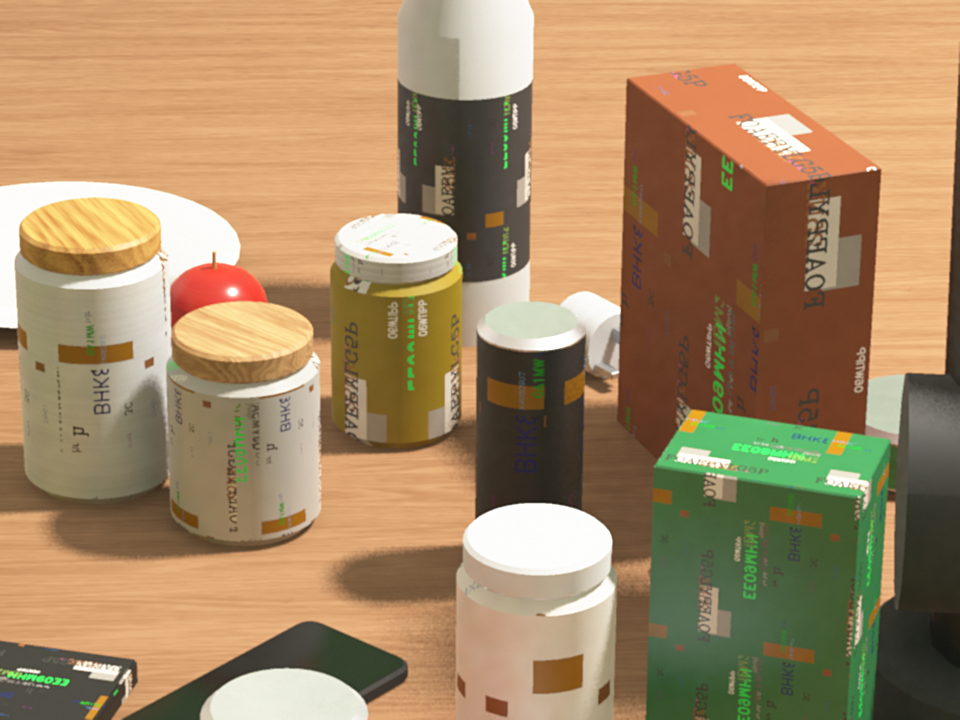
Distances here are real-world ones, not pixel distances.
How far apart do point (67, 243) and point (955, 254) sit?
456 mm

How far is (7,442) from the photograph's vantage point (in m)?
1.834

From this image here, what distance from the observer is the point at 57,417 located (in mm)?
1746

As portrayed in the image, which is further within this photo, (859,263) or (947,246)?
(947,246)

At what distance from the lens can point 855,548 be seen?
142.3 cm

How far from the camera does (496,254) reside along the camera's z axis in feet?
6.338

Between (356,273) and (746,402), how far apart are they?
0.744ft

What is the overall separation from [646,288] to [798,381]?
13.1 cm

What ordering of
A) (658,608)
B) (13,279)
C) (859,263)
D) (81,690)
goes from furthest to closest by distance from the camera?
(13,279) → (859,263) → (81,690) → (658,608)

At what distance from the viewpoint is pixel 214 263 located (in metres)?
1.910

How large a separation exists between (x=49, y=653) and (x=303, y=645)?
11.9cm

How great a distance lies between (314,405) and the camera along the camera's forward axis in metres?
1.717

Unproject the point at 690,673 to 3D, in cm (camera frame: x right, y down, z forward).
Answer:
(9.1, 13.5, 147.4)

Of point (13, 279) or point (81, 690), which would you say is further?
point (13, 279)

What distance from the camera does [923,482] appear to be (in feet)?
4.909

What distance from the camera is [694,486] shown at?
143.6 centimetres

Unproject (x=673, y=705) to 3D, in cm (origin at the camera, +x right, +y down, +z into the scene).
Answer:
(8.4, 15.0, 148.3)
